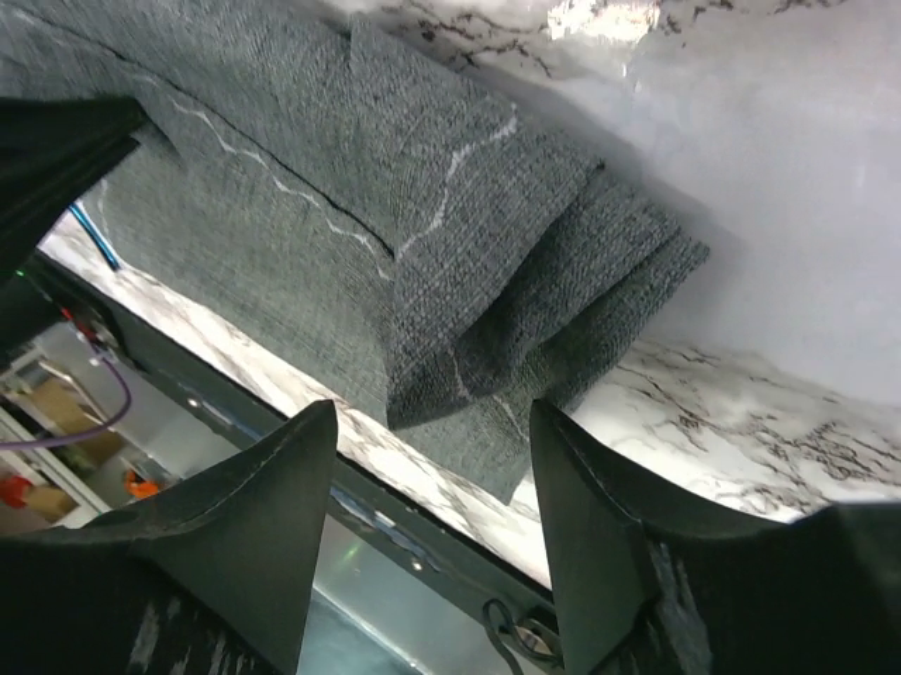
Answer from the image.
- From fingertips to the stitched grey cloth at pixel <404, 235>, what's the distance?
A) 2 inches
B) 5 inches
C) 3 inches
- A
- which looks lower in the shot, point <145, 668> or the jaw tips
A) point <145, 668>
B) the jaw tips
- A
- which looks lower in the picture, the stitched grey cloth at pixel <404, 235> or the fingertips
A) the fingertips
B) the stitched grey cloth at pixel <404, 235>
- A
